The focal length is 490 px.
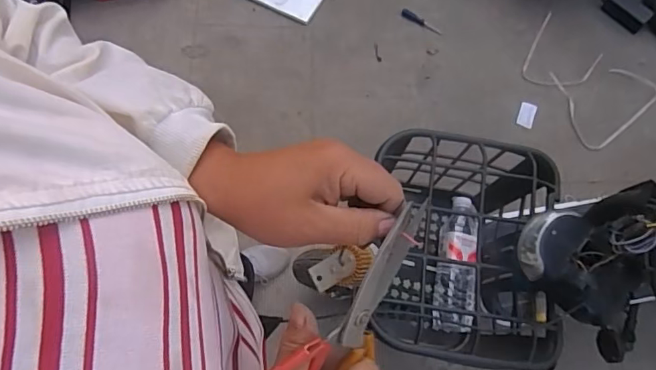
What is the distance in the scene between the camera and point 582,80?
1.759 meters

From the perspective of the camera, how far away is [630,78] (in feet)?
5.872

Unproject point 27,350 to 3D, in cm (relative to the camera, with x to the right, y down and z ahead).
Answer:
(-10.9, 6.0, 17.9)

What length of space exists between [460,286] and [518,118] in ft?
3.249

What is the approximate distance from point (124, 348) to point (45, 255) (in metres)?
0.050

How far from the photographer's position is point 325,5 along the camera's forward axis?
176.9cm

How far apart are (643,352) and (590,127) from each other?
0.735 meters

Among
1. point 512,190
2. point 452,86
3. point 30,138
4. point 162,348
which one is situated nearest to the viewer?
point 30,138

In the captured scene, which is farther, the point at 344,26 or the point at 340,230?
the point at 344,26

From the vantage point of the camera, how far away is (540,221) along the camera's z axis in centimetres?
64.6

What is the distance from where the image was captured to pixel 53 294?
19.0cm

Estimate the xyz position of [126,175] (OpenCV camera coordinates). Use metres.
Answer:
(-0.096, -0.004, 0.234)

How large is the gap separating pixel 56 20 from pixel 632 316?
1.538 meters

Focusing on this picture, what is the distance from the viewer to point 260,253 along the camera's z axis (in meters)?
1.344

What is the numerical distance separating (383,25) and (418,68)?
206 millimetres

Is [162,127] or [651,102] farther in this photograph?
[651,102]

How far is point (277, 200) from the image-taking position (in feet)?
0.966

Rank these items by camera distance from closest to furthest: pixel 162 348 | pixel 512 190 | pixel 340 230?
pixel 162 348 → pixel 340 230 → pixel 512 190

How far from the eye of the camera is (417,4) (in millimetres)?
1801

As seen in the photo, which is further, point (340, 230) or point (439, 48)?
point (439, 48)

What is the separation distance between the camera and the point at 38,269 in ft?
0.612

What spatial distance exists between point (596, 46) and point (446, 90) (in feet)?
2.048

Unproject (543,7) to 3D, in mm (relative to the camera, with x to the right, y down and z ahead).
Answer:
(815, -671, 1858)
